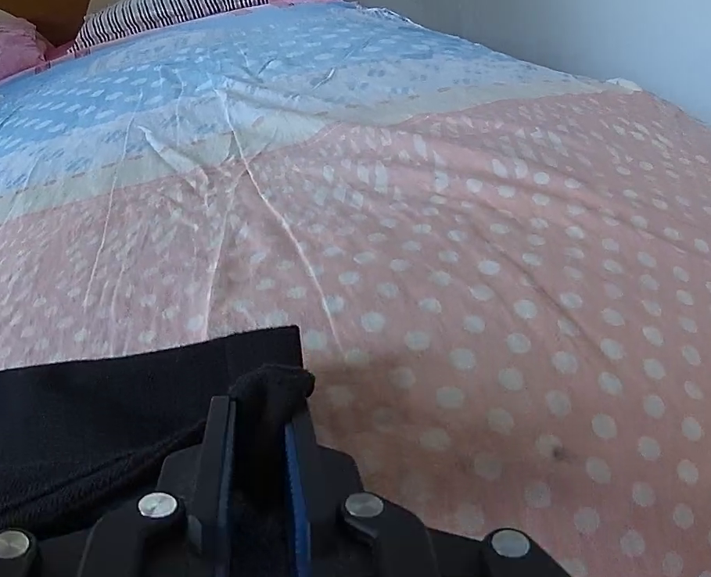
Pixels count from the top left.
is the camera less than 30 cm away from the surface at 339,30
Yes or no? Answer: No
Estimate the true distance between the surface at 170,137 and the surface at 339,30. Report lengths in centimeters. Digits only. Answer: 50.0
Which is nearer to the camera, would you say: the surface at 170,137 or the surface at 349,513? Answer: surface at 349,513
